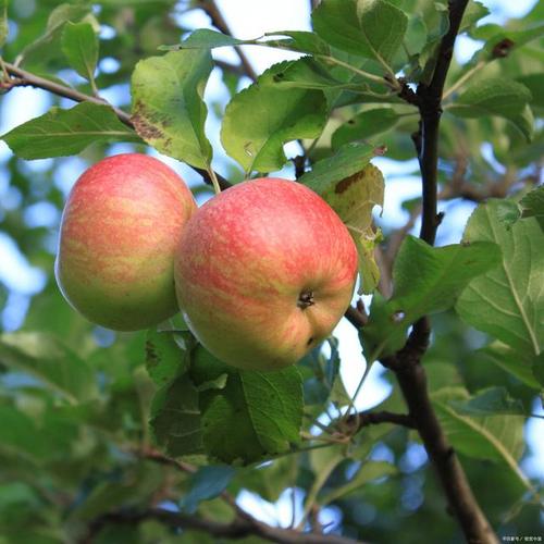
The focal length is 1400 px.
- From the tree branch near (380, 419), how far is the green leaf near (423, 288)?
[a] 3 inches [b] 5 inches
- [b]
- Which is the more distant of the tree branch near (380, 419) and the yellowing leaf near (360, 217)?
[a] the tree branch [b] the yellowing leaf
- [a]
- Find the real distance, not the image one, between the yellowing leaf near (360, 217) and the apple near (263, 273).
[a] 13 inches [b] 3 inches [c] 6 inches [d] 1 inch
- [b]
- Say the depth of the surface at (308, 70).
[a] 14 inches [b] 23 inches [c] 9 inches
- [b]
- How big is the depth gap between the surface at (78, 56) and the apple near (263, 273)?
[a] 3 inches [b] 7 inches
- [b]
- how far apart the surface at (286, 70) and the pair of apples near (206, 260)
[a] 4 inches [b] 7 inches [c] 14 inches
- [a]
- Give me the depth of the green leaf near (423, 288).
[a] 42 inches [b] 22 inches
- [b]
